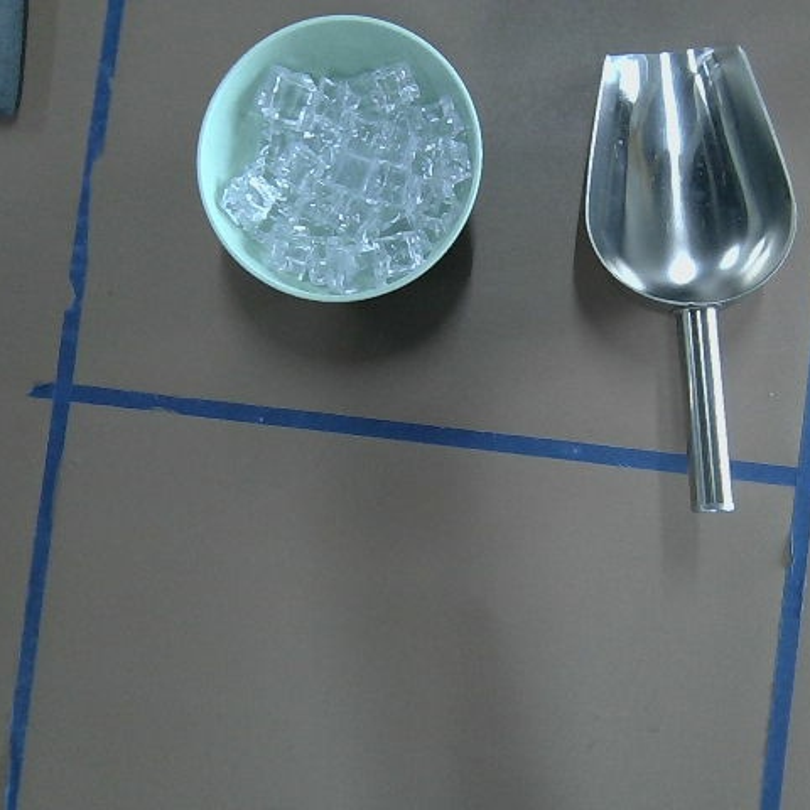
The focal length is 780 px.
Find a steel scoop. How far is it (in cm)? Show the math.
Position in the image: (691, 210)
Opposite edges: (691, 49), (691, 485)
Size in the image = 485 - 49 = 436 px
Real size ≈ 22.2 cm
Distance = focal length * real size / size in the image = 780 * 22.2 / 436 = 39.7 cm
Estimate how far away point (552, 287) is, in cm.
41.2
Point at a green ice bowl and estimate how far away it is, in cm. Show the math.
Position in the image: (323, 46)
Opposite edges: (198, 158), (481, 158)
Size in the image = 481 - 198 = 283 px
Real size ≈ 13.4 cm
Distance = focal length * real size / size in the image = 780 * 13.4 / 283 = 36.9 cm
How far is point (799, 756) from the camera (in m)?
0.397
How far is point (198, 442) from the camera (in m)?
0.424
